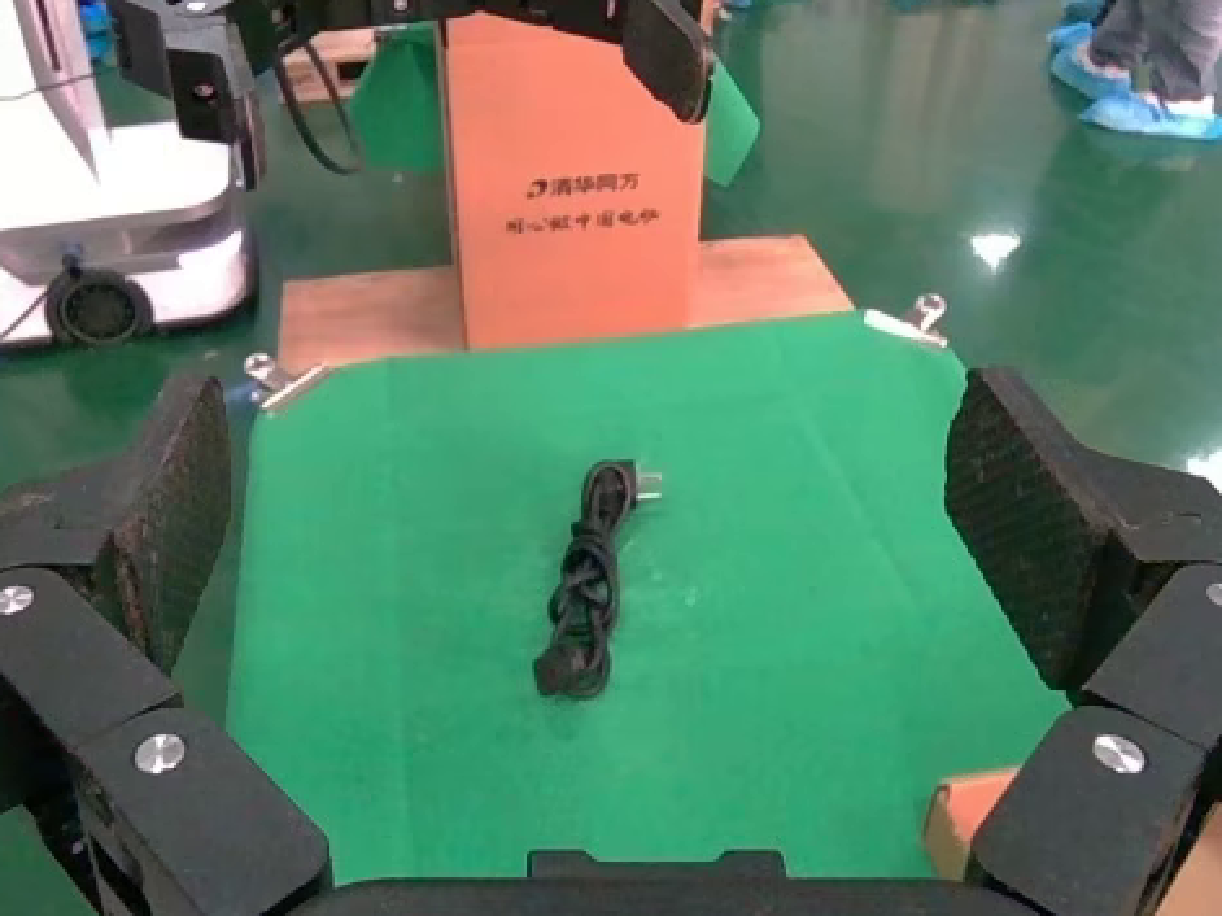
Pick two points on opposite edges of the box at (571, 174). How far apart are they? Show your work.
True size ≈ 42.5 cm
Edge pixels: (449, 185), (702, 164)
Apparent size = √((702 − 449)² + (185 − 164)²) = 254 px
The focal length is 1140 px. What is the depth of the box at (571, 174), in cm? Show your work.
Depth = focal length × true size / apparent size = 1140 × 42.5 / 254 = 190.7 cm
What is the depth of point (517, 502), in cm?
83.0
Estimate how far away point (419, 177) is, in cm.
283.8
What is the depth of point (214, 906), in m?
0.070
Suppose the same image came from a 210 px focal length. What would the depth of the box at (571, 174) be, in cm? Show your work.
Depth = focal length × true size / apparent size = 210 × 42.5 / 254 = 35.1 cm
